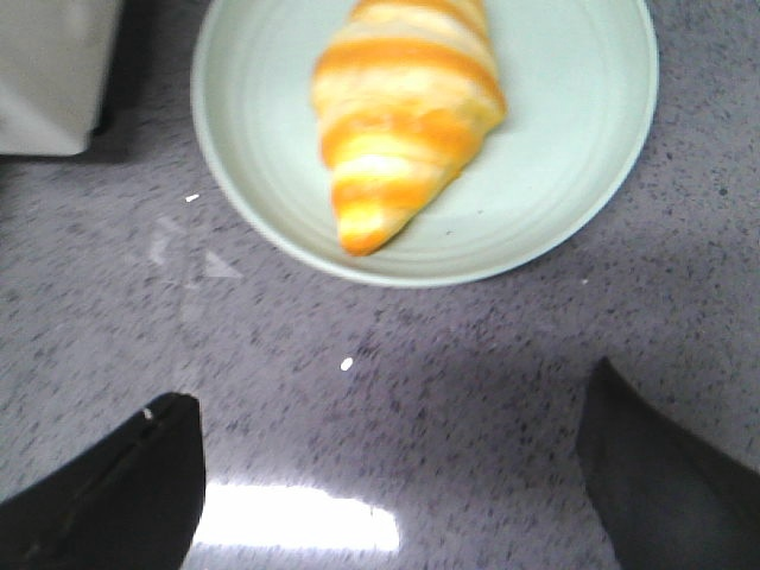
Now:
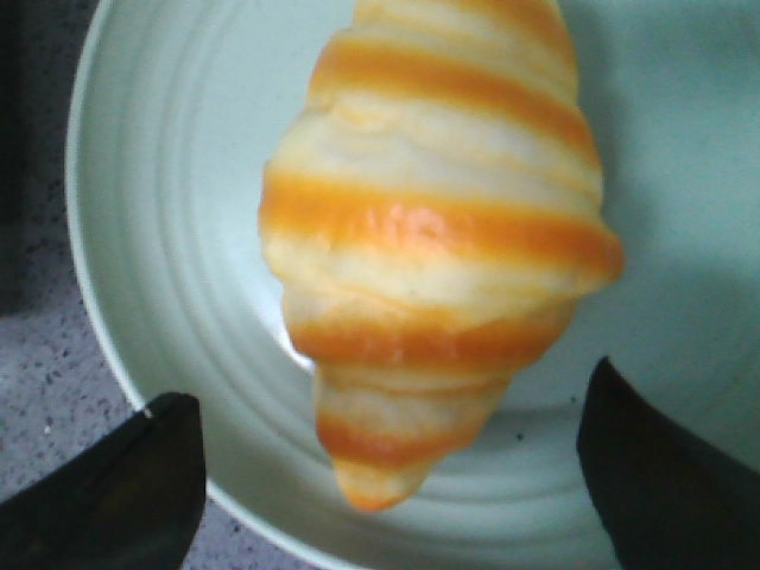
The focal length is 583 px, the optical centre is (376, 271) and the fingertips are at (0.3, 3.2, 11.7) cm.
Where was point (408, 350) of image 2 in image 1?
[394, 124]
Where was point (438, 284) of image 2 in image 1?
[414, 82]
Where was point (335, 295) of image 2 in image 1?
[357, 97]
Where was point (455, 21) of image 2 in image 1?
out of view
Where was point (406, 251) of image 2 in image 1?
[399, 65]
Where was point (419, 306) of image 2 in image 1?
[403, 97]
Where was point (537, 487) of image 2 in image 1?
[459, 254]
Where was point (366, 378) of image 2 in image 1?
[369, 145]
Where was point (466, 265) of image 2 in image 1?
[427, 71]
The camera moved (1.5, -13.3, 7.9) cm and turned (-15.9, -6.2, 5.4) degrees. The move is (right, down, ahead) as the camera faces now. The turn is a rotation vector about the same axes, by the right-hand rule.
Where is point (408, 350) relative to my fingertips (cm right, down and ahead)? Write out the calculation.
In image 1: (394, 124)
Lens distortion: small
Without the rotation = (394, 124) rotated by (15.9, 6.2, -5.4) degrees = (440, -73)
Disparity in y = -73 − 350 = -423 px
Pixels from centre = -73 − 271 = -344 px
Depth = (focal length × move down − pixels from centre × move ahead) ÷ disparity = (583 × (-13.3) − (-344) × 7.9) ÷ (-423) = (-7753.9 − (-2717.6)) ÷ (-423) = -5036.3 ÷ (-423) = 11.9 cm
Right of the camera = (x − centre x) × depth ÷ focal length = (408 − 376) × 11.9 ÷ 583 = 0.7 cm
Down from the camera = (y − centre y) × depth ÷ focal length = (350 − 271) × 11.9 ÷ 583 = 1.6 cm
From the fingertips = (right, down, depth) − fingertips = (0.7, 1.6, 11.9) − (0.3, 3.2, 11.7) = (0.4, -1.6, 0.2) cm
Between the fingers? maybe
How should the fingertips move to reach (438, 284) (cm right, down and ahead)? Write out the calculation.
In image 1: (414, 82)
Lens distortion: small
Without the rotation = (414, 82) rotated by (15.9, 6.2, -5.4) degrees = (459, -131)
Disparity in y = -131 − 284 = -415 px
Pixels from centre = -131 − 271 = -402 px
Depth = (focal length × move down − pixels from centre × move ahead) ÷ disparity = (583 × (-13.3) − (-402) × 7.9) ÷ (-415) = (-7753.9 − (-3175.8)) ÷ (-415) = -4578.1 ÷ (-415) = 11.0 cm
Right of the camera = (x − centre x) × depth ÷ focal length = (438 − 376) × 11.0 ÷ 583 = 1.2 cm
Down from the camera = (y − centre y) × depth ÷ focal length = (284 − 271) × 11.0 ÷ 583 = 0.2 cm
From the fingertips = (right, down, depth) − fingertips = (1.2, 0.2, 11.0) − (0.3, 3.2, 11.7) = (0.9, -3.0, -0.7) cm
Between the fingers? no
